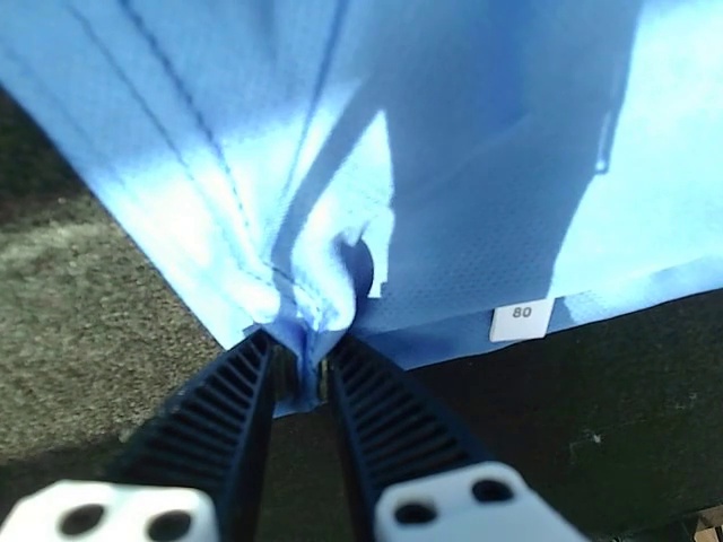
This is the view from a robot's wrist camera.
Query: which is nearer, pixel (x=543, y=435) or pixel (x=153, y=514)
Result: Pixel (x=153, y=514)
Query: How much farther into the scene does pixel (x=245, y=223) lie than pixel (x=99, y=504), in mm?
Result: Approx. 35 mm
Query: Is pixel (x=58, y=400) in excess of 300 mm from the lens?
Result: No
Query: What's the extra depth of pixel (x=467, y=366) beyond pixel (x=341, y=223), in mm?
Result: Approx. 30 mm
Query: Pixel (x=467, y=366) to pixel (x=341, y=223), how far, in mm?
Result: Approx. 59 mm
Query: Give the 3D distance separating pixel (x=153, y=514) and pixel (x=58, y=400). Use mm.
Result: Approx. 76 mm
